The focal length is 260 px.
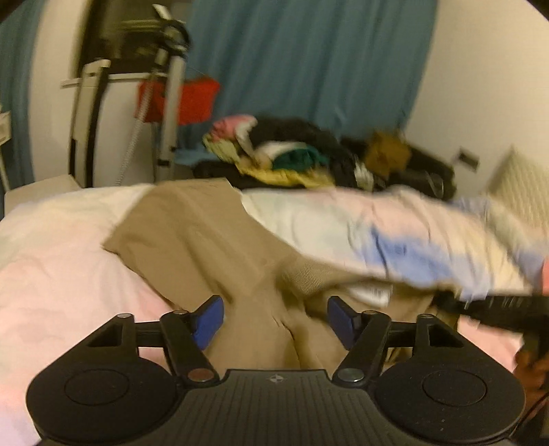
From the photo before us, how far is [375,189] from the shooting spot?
132.9cm

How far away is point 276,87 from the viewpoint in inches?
50.29

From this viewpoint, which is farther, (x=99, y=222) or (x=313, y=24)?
(x=313, y=24)

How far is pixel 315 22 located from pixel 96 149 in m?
1.450

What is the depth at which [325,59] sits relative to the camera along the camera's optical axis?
1246 millimetres

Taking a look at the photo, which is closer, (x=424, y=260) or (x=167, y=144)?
(x=424, y=260)

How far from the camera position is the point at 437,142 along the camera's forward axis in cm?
150.2

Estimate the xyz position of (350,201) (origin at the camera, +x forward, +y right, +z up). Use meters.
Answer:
(0.594, 0.172, 0.096)

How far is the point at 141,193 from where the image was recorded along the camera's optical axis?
1.320ft

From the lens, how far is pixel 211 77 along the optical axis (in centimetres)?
109.9

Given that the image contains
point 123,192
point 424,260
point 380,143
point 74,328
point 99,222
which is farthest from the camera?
point 380,143

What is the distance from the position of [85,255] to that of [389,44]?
2.022 meters

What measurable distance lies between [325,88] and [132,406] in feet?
5.404

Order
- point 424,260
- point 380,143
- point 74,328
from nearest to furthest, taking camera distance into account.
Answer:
point 74,328
point 424,260
point 380,143

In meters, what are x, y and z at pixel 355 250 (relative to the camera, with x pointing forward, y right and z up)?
(0.446, 0.139, -0.016)

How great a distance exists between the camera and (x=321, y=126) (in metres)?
1.479

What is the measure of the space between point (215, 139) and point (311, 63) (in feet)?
2.484

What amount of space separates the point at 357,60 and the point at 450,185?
0.988 metres

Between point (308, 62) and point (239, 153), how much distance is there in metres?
0.745

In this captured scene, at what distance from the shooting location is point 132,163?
120.4 cm

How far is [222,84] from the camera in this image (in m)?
1.157

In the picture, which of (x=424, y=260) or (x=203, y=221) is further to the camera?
(x=424, y=260)

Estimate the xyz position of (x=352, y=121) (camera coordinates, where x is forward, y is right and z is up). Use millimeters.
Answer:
(1585, 508, 824)
